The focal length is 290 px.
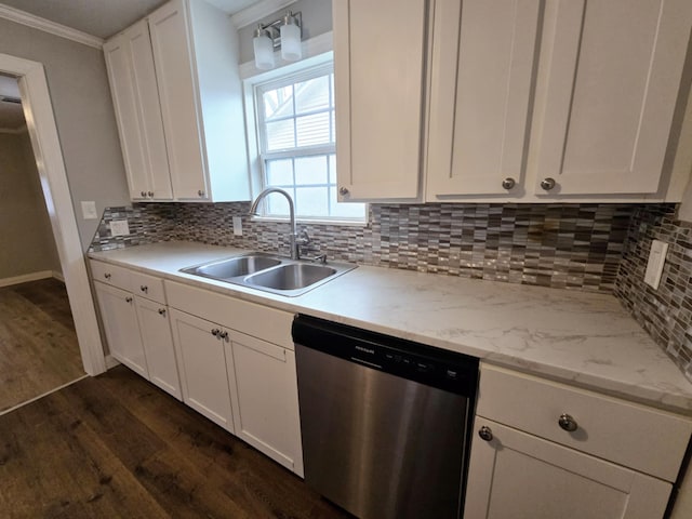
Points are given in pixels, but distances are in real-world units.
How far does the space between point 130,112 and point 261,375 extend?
82.6 inches

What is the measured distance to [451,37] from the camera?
93 cm

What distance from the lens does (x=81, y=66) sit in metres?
1.99

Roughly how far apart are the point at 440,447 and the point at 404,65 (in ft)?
4.22

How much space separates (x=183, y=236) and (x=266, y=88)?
1.46 meters

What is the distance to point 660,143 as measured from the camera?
0.73 m

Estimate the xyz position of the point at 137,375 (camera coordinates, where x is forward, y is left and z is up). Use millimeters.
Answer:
(2197, 1582, -883)

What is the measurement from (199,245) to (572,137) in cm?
237

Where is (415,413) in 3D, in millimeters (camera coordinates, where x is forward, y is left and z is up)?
(918, -222, -489)

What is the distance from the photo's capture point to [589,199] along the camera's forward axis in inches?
33.1

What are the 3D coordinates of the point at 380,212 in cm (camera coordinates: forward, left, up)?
(152, -18, 25)

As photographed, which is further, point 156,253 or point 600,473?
point 156,253

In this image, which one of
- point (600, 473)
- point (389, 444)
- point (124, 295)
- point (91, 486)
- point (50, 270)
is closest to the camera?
point (600, 473)

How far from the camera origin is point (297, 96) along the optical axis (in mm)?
1812

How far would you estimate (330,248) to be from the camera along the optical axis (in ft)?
5.66

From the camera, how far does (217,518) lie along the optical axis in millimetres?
1228

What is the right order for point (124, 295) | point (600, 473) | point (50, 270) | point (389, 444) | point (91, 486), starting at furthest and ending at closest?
point (50, 270) → point (124, 295) → point (91, 486) → point (389, 444) → point (600, 473)

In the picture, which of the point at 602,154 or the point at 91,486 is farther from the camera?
the point at 91,486

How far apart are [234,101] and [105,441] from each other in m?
2.14

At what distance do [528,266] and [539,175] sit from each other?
0.49 meters

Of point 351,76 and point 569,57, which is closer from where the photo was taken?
point 569,57

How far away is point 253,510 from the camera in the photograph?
4.13ft

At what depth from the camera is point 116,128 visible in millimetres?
2193
